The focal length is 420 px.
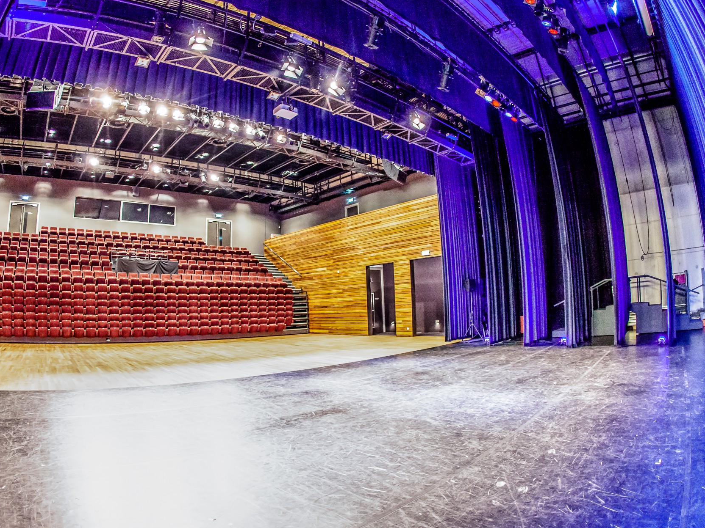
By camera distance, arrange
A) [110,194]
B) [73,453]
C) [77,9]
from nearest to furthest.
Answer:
[73,453]
[77,9]
[110,194]

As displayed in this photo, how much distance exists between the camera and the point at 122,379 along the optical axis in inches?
191

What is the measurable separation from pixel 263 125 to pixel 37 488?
8687 millimetres

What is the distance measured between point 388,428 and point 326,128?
6.34 meters

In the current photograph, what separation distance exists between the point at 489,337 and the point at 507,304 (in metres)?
0.95

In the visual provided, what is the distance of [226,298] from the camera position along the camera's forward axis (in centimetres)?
1287

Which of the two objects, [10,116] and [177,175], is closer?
[10,116]

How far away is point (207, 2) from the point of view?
5.57 metres

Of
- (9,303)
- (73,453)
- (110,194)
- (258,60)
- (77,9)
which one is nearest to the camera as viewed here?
(73,453)

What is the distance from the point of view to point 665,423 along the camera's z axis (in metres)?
2.80

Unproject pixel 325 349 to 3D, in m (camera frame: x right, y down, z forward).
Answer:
(-0.60, 1.77, 8.69)

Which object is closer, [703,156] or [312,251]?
[703,156]

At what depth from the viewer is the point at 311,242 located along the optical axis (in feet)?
49.0

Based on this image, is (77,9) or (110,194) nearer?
(77,9)

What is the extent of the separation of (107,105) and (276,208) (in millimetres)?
11239

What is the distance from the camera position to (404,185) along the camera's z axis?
1389 cm

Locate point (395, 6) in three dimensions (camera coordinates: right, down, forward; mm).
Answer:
(465, -2939, 4800)

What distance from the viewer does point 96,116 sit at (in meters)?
9.56

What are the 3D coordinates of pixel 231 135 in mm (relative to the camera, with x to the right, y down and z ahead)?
(-2711, -2867, 9126)

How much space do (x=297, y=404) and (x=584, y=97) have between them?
652 centimetres

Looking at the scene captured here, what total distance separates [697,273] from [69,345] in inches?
553

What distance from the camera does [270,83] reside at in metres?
6.36

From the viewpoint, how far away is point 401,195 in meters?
14.0
